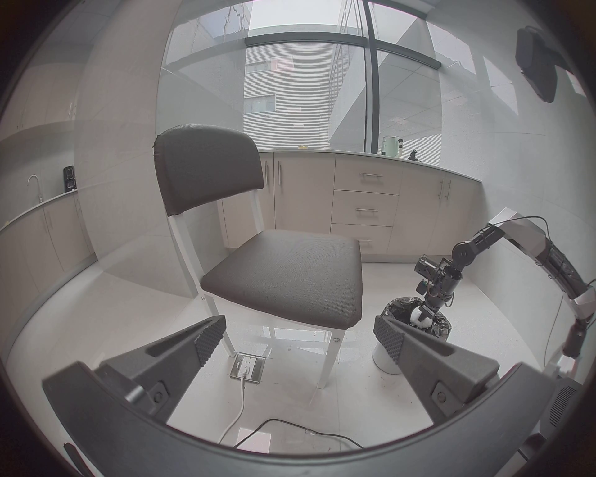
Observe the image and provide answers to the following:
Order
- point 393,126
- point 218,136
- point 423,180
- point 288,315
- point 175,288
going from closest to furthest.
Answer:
point 288,315 < point 218,136 < point 175,288 < point 423,180 < point 393,126

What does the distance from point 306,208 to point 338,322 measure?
0.84 meters

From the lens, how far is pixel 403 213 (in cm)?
97.9

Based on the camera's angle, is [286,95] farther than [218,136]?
Yes

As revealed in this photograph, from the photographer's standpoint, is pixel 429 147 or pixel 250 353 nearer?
pixel 250 353

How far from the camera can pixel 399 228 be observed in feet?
3.37

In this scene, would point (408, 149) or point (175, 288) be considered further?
point (408, 149)

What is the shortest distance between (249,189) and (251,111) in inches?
49.12

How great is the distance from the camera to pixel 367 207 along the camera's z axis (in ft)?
3.23

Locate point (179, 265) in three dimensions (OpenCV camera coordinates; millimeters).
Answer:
(-593, 132, 693)

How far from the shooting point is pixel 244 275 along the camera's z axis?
36.0 cm

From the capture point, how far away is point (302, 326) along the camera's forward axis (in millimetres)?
707

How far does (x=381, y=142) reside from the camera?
1130 mm

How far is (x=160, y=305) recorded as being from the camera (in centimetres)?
71.3

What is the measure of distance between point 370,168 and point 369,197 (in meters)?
0.18

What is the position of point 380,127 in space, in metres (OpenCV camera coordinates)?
(0.696, -0.929, 1.080)

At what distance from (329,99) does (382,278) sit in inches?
60.37

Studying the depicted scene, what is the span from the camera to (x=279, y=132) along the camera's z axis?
1283 mm

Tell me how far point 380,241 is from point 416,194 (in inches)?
16.29

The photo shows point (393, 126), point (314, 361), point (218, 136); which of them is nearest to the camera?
point (218, 136)

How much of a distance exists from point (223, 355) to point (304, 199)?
92.8cm

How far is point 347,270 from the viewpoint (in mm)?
374

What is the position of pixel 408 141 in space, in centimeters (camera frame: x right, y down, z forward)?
(97.7, -85.8, 109.2)
